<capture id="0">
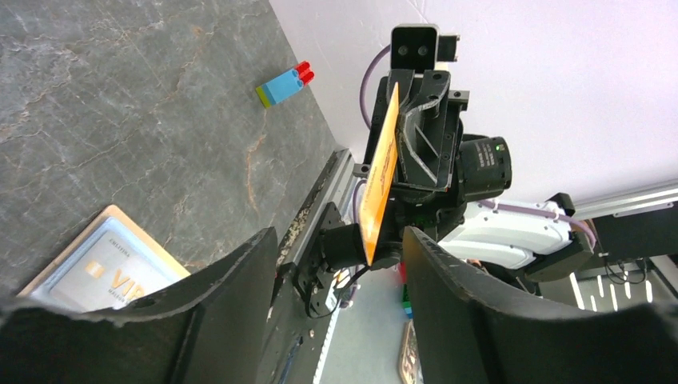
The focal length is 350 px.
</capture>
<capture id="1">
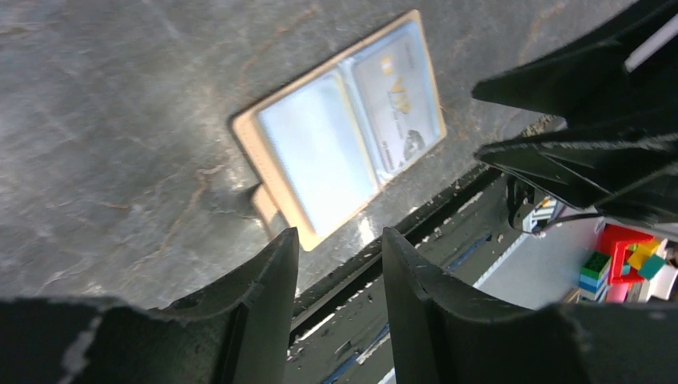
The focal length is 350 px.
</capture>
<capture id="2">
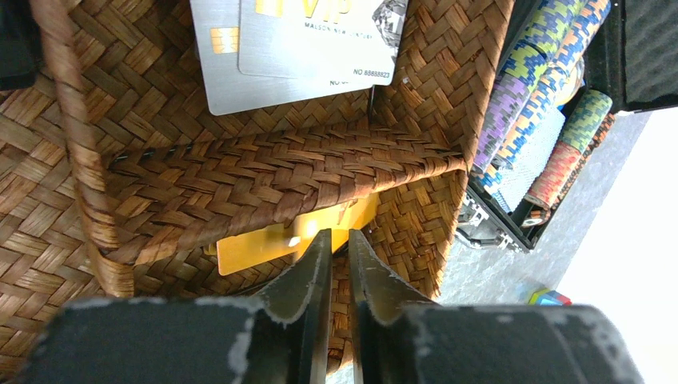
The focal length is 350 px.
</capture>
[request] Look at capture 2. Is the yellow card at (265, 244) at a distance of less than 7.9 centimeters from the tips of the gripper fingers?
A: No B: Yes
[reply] B: Yes
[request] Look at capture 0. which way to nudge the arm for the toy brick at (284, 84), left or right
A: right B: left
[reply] B: left
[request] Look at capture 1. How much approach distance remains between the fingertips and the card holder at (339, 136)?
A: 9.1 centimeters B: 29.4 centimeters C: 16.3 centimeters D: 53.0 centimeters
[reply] A: 9.1 centimeters
